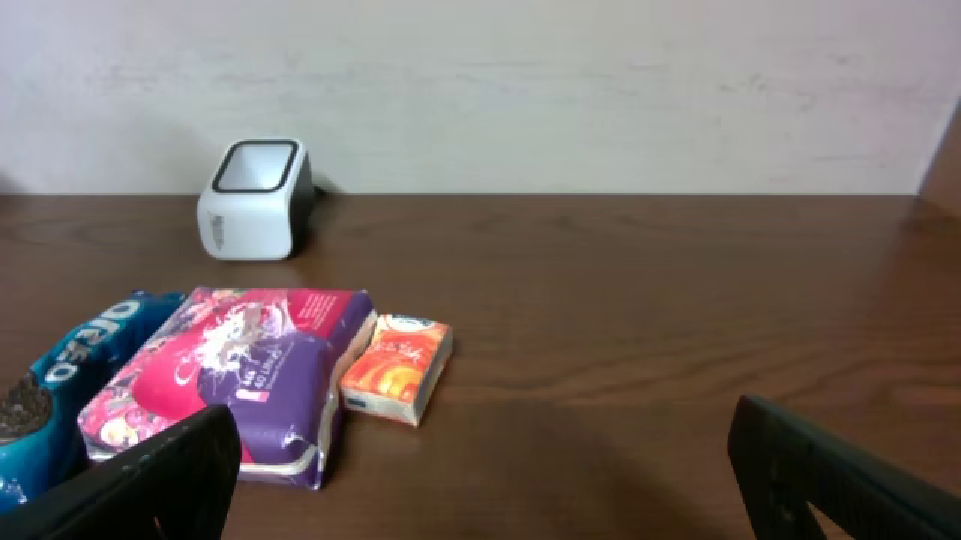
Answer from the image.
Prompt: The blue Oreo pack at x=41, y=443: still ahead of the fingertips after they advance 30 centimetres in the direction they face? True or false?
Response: false

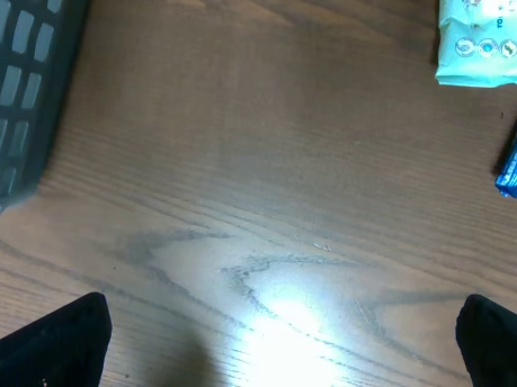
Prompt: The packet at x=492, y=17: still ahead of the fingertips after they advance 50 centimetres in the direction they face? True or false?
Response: false

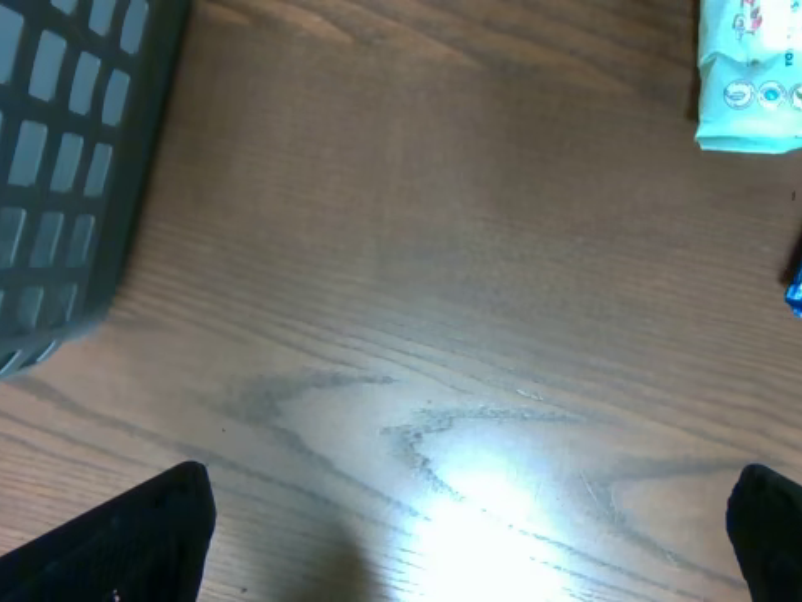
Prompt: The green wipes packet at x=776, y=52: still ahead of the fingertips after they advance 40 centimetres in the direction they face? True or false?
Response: false

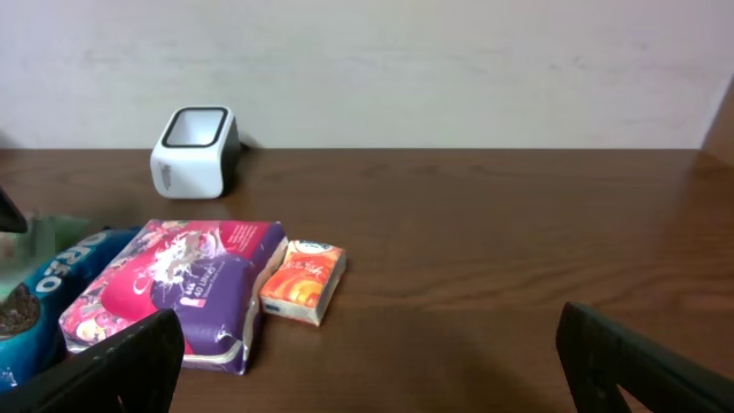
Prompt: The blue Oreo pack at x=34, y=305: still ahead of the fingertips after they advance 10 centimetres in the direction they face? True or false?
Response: true

